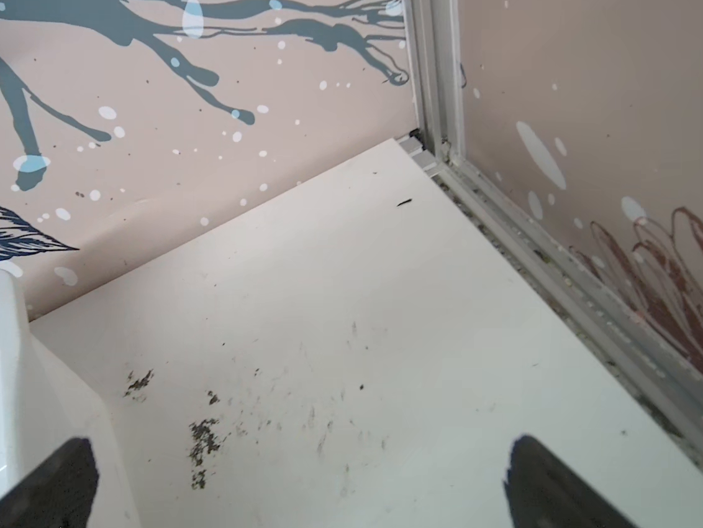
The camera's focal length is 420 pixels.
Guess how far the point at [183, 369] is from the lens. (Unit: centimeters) Around 37.0 cm.
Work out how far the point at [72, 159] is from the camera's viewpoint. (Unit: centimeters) Approximately 37.1 cm.
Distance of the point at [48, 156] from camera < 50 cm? Yes.
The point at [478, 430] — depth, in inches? It's 11.8 in away.
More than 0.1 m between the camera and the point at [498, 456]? Yes.
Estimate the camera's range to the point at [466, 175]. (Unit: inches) About 19.4 in from the camera.
